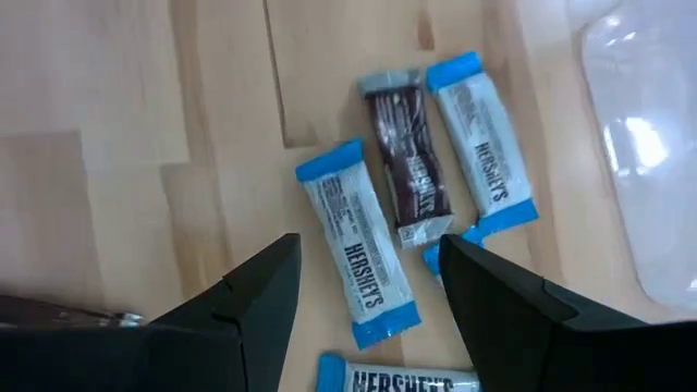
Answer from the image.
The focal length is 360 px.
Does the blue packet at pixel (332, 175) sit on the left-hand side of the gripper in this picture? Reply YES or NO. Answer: YES.
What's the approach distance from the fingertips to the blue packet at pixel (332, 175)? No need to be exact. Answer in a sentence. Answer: In the gripper's forward direction, the gap from the tips to the blue packet at pixel (332, 175) measures 6 cm.
